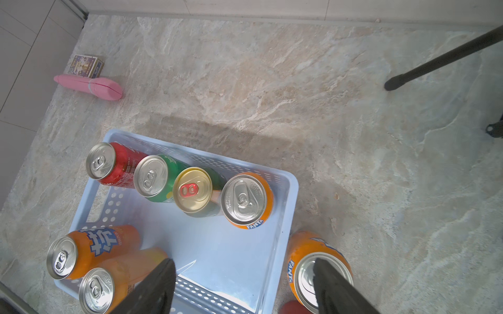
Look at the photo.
lateral correction for the bright green can @ [158, 170]	left
the orange can @ [77, 251] sideways distance from gripper	left 0.236 metres
fingertip-to-red can @ [112, 160] distance	0.268 metres
TCP to the orange can @ [77, 251] along tool axis	0.109 metres
the bright green can @ [158, 170] along-axis distance ahead of gripper	0.152 metres
